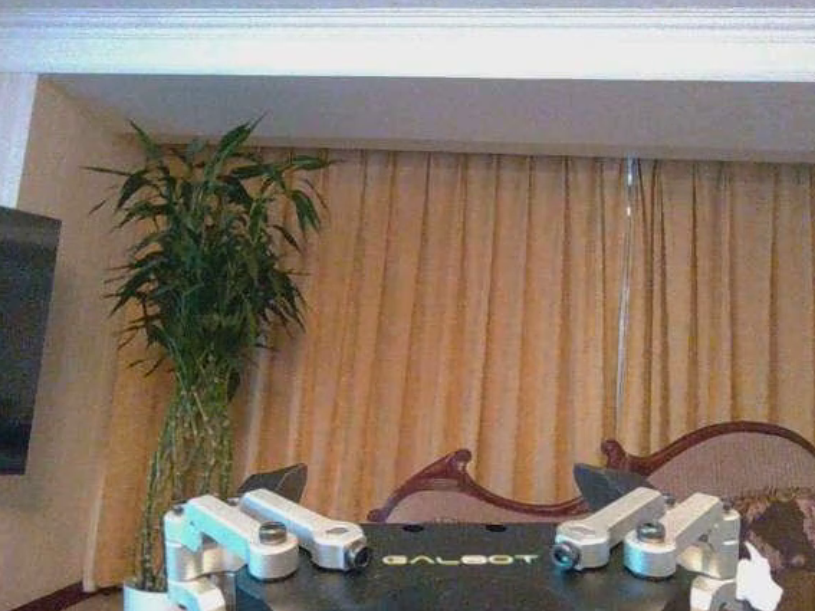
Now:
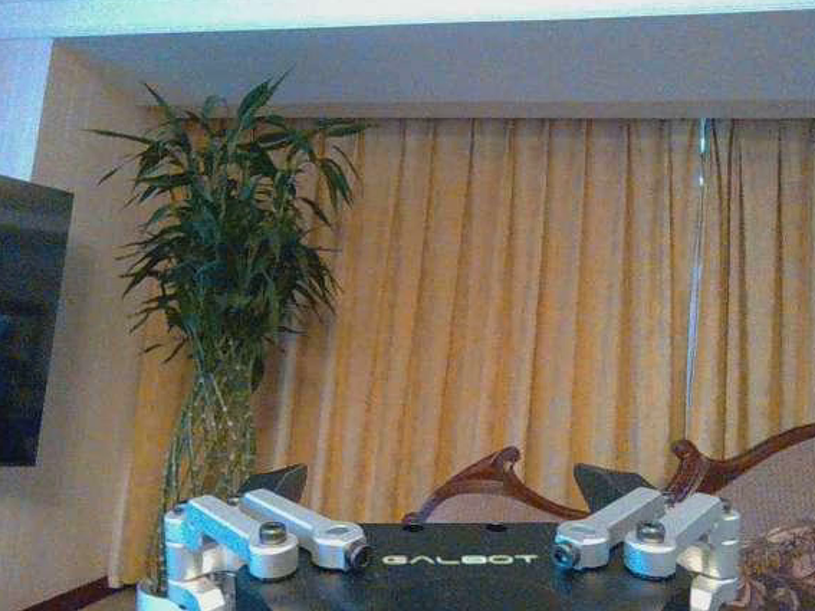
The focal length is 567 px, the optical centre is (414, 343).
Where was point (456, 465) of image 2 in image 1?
[414, 465]
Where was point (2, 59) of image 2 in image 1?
out of view
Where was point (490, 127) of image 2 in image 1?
[444, 161]
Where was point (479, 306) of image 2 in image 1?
[435, 323]
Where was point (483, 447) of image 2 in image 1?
[439, 449]
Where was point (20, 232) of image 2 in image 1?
[13, 256]
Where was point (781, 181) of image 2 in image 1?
[695, 214]
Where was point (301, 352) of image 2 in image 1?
[271, 366]
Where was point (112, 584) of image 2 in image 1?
[87, 588]
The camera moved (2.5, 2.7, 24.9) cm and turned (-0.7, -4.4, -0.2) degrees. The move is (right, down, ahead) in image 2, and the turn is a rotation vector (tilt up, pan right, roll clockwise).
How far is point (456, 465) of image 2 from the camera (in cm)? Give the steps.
Match in image 1: (414, 465)
Lens distortion: small
With the camera's turn undone = (414, 465) rotated by (0.7, 4.4, 0.2) degrees = (457, 458)
Disparity in y = 458 - 465 = -7 px, too small to triangulate
Depth ≈ 243.9 cm
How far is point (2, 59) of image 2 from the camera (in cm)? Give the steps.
Match in image 1: out of view, so can't triangulate
Depth ≈ 216.7 cm
